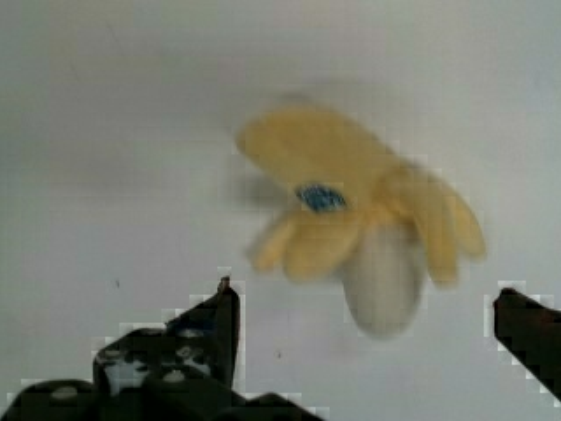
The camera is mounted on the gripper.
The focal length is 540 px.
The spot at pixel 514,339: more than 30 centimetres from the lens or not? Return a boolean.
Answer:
false
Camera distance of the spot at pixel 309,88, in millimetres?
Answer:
273 millimetres
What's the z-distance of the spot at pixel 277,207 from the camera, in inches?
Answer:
10.7 inches
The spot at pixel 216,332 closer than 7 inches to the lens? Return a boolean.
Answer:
true
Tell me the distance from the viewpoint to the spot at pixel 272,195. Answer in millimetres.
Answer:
272 millimetres
